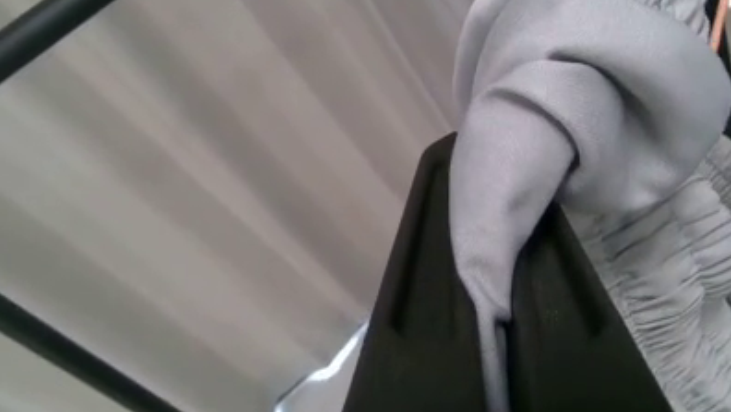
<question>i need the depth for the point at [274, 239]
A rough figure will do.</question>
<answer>Depth: 1323mm.</answer>
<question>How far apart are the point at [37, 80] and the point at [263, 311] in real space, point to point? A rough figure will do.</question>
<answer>Estimated: 658mm.</answer>
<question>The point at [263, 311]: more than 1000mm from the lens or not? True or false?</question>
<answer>true</answer>
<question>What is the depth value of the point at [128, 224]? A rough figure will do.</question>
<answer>Somewhere near 1182mm.</answer>
